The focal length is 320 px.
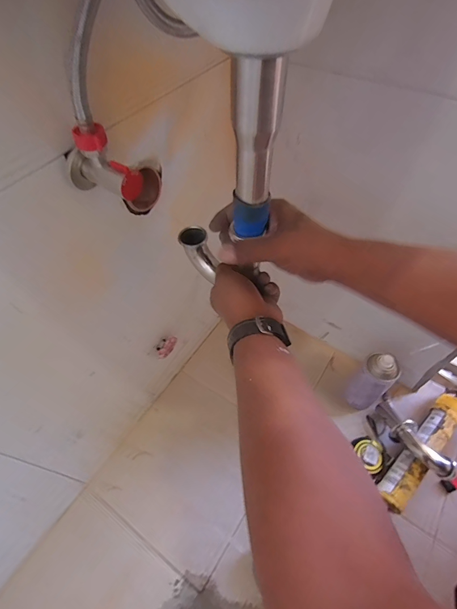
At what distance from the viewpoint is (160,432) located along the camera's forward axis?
28.00 inches

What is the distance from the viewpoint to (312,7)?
0.18 meters

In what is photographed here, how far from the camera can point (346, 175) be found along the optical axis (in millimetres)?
499

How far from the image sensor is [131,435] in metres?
0.69

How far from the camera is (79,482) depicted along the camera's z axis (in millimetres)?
628

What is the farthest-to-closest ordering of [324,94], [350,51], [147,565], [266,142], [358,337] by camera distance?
[358,337] > [147,565] > [324,94] > [350,51] > [266,142]

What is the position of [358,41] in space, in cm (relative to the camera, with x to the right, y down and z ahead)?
(14.5, -29.4, 36.4)

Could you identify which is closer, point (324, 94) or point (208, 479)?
point (324, 94)

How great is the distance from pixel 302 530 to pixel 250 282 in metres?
0.25

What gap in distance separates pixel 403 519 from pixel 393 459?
4.15 inches

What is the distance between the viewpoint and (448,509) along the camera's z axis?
0.62m

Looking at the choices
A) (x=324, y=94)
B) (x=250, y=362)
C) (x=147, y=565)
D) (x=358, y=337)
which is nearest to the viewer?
(x=250, y=362)

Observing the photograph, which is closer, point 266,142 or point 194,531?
point 266,142

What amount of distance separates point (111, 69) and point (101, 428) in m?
0.61

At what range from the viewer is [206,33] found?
0.19m

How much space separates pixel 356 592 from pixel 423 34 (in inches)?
18.52

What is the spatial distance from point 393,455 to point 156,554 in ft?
1.60

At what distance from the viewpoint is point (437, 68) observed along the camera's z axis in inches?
13.39

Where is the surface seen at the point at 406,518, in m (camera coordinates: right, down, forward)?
(0.338, 0.407, 0.617)

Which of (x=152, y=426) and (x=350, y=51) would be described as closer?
(x=350, y=51)

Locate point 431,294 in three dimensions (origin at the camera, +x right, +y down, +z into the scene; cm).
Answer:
(19.0, -0.9, 30.3)

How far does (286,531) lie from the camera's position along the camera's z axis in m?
0.20

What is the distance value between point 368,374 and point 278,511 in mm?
470
